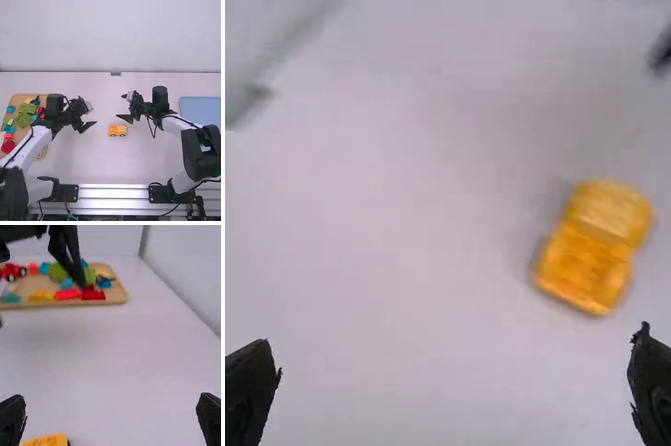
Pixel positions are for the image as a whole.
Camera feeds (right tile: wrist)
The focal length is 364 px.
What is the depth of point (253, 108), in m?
0.40
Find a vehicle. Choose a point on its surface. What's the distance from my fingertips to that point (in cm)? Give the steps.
Where the fingertips would meet: at (452, 358), depth: about 9.5 cm
Vehicle: at (595, 246), depth: about 25.2 cm
Forward = object depth - fingertip depth = 25.2 - 9.5 = 15.7 cm
Right of the fingertips: about 10.0 cm
Down from the fingertips: about -2.0 cm
Straight-line distance = sqrt(forward^2 + right^2 + down^2) = sqrt(15.7^2 + 10.0^2 + (-2.0)^2) = 18.7 cm
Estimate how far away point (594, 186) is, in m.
0.26
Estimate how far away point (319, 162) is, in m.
0.35
